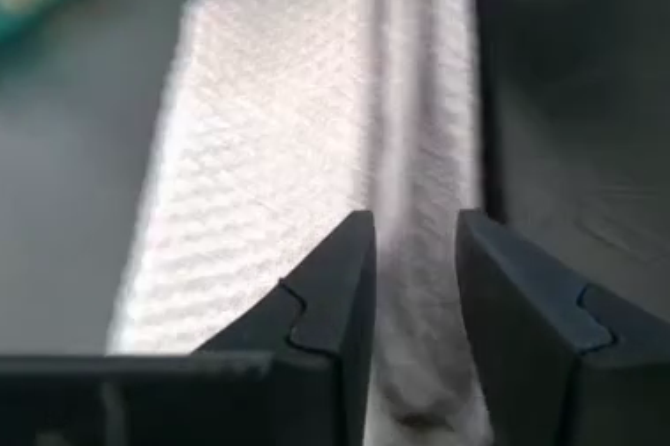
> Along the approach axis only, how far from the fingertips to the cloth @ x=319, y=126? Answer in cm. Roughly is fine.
7 centimeters
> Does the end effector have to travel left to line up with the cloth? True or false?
True
